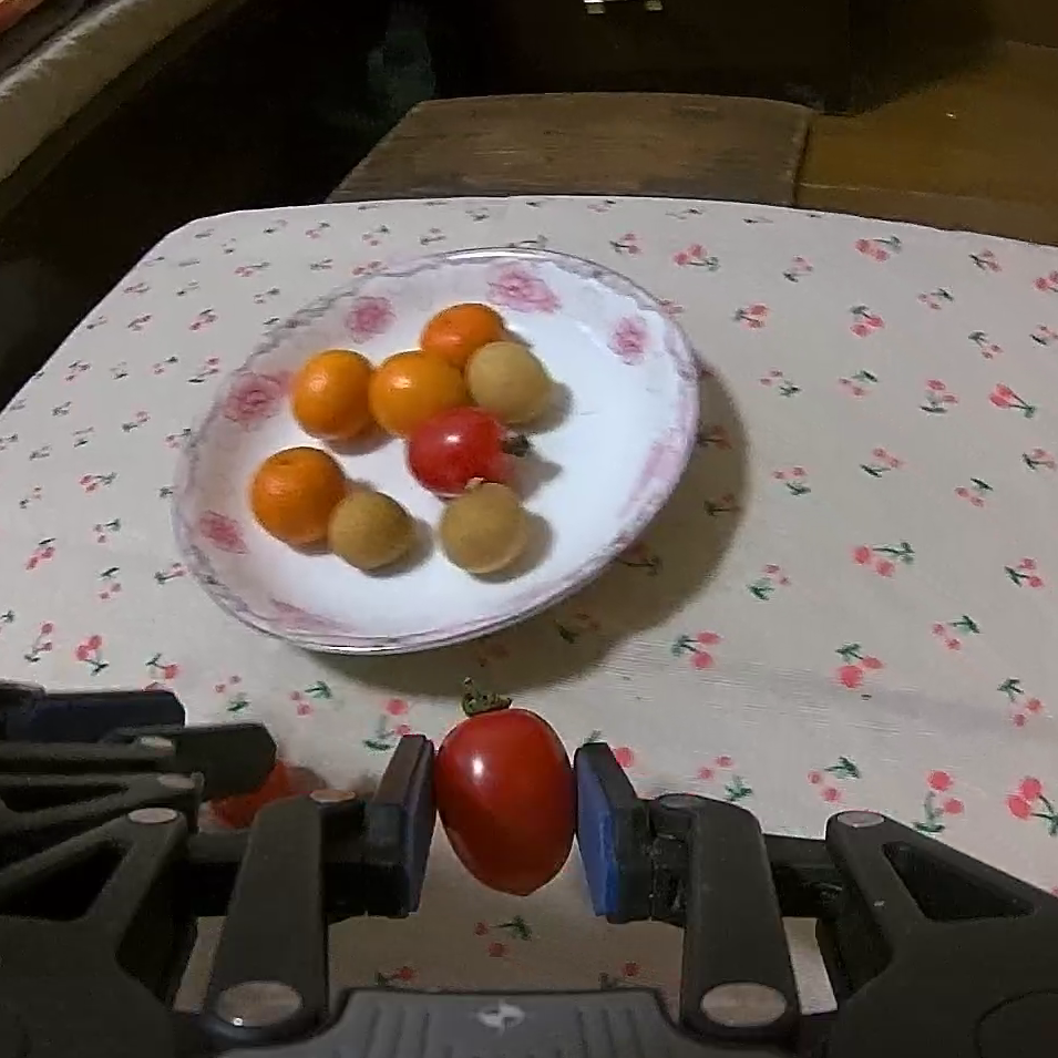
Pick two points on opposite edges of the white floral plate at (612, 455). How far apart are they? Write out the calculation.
Actual size ≈ 18.4 cm
Edges: (194, 573), (680, 330)
Size in the image = √((680 − 194)² + (573 − 330)²) = 543 px
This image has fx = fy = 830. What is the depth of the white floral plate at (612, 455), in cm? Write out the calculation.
Distance = focal length × actual size ÷ size in the image = 830 × 18.4 ÷ 543 = 28.1 cm
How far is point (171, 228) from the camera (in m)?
0.599
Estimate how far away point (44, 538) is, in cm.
33.6
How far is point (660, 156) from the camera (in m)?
0.425
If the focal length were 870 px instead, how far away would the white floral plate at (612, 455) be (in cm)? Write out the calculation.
Distance = focal length × actual size ÷ size in the image = 870 × 18.4 ÷ 543 = 29.5 cm
